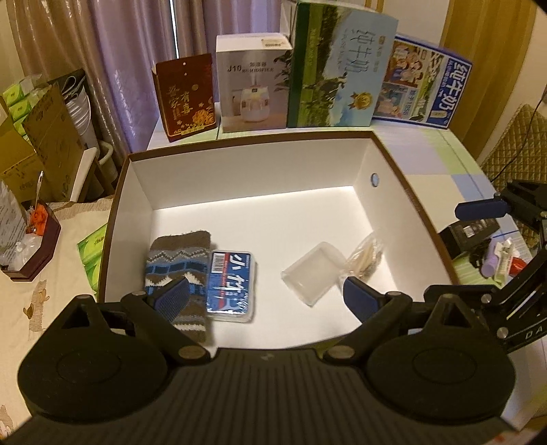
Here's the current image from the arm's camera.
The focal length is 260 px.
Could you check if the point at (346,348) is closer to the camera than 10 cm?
yes
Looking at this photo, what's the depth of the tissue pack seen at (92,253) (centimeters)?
52.3
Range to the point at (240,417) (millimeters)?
39
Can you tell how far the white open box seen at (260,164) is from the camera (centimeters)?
34.7
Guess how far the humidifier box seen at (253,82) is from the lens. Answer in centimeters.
42.2
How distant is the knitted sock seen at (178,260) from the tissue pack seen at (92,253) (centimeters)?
40.2
